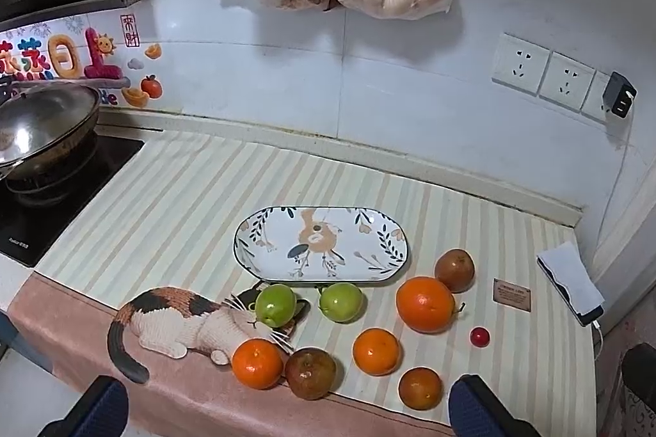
Question: If held right in front of the wrist camera, which would block more of the view, the oval patterned plate at x=281, y=243 or the green apple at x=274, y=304?
Answer: the oval patterned plate

Question: The left gripper takes the green apple and the right gripper takes the oval patterned plate at x=281, y=243, both held across their width. Which gripper is closed further, right arm or left arm?
Answer: left arm

